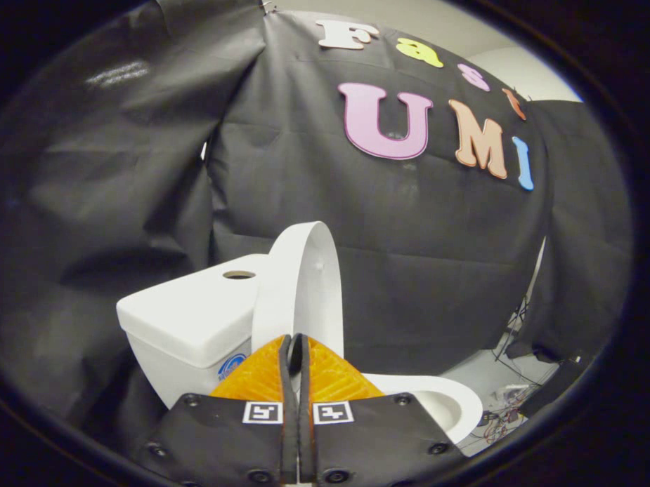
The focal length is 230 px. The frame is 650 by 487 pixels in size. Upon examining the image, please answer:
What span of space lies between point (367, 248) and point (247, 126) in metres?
0.546

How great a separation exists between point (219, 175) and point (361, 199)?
0.410 m

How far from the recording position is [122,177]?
28.8cm

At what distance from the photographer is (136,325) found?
133 mm

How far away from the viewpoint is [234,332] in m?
0.159

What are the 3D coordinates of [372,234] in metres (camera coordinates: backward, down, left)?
(-0.655, -0.032, -0.138)

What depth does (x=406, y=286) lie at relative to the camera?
0.686 m

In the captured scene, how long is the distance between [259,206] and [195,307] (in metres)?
0.480

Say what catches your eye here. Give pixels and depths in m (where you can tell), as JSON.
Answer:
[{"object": "white ceramic cistern", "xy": [191, 315], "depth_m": 0.154}, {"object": "white bowl", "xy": [444, 399]}]

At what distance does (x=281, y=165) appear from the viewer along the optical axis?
0.605 metres

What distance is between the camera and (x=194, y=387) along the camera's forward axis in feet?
0.447

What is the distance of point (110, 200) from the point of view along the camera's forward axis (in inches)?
10.63

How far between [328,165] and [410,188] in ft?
0.835

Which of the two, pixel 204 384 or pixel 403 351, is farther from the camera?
pixel 403 351

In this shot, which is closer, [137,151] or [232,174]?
[137,151]

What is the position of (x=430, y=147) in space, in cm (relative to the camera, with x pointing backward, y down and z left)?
(-62.2, -35.0, -34.3)

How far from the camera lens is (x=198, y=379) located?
130 millimetres

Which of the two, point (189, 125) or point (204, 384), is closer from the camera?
point (204, 384)
